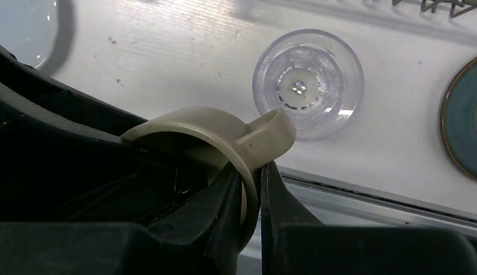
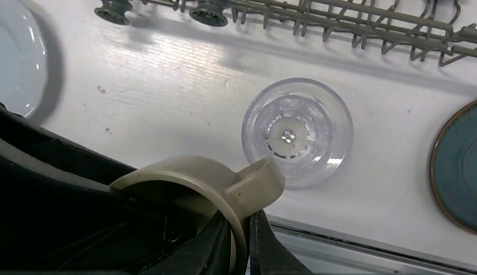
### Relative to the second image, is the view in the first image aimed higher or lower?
Lower.

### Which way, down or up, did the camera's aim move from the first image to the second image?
Up.

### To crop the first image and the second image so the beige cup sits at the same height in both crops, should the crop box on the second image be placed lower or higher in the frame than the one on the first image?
Lower.

